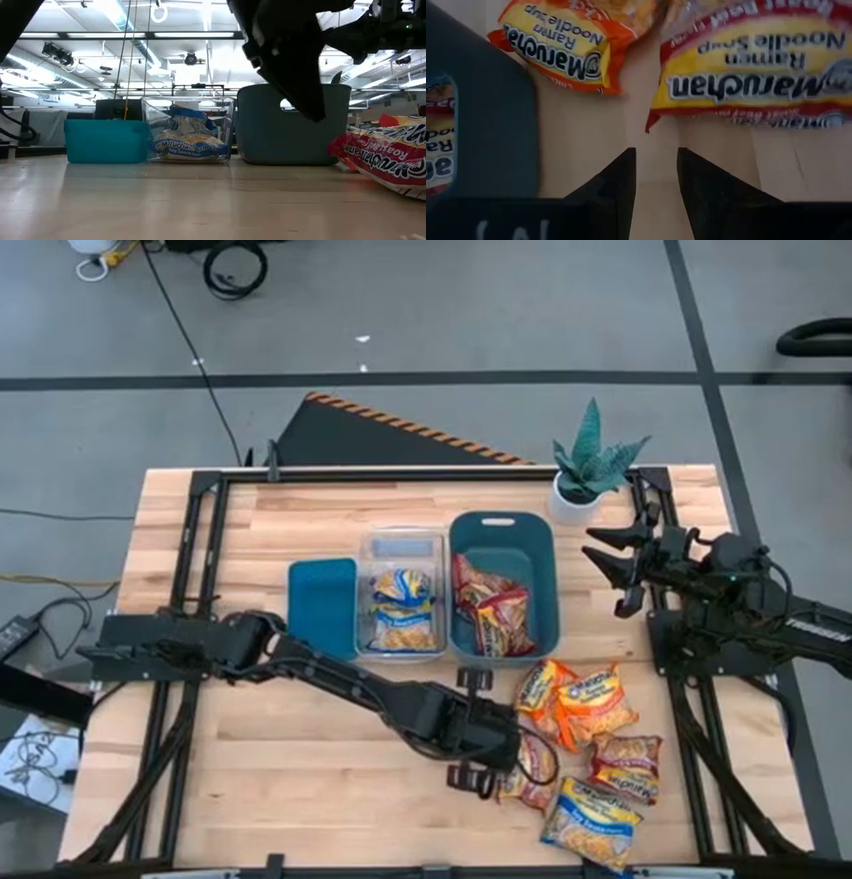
* **the red-print packet seen at (x=758, y=64) up/down offset (gripper frame):** Up: 0.046 m
* **the red-print packet seen at (x=758, y=64) left or right of hand:** Right
* **jaw tips to the red-print packet seen at (x=758, y=64) forward along the approach axis:** 0.019 m
